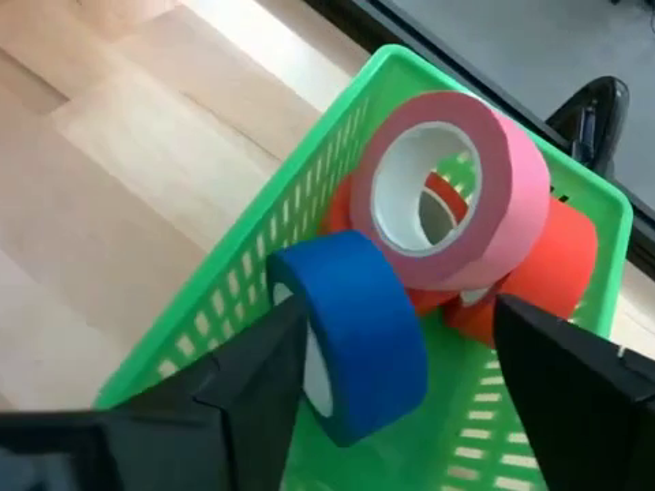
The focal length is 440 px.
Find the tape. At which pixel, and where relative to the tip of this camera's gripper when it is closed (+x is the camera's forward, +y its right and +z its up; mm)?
(446, 184), offset (67, 28, 42)

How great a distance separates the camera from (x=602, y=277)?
0.472ft

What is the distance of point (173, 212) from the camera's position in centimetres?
17.9

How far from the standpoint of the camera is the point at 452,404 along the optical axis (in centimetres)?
17.2

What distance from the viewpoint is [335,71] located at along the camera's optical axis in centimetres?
22.7

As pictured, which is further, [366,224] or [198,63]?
[198,63]

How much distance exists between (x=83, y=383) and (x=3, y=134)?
9.9 cm

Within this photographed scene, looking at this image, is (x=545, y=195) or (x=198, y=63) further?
(x=198, y=63)

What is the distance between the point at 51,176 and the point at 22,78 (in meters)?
0.047

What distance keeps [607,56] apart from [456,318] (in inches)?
93.34

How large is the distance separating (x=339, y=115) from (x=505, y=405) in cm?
11.7

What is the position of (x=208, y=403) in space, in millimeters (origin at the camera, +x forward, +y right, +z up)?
(61, -16, -21)

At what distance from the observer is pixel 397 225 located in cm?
15.1

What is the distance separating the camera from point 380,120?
0.174 m

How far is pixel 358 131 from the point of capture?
165mm

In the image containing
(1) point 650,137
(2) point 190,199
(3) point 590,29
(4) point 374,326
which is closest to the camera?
(4) point 374,326

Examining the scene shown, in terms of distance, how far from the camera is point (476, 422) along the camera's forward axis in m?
0.164

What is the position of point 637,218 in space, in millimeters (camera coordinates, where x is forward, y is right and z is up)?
(214, 160, 14)
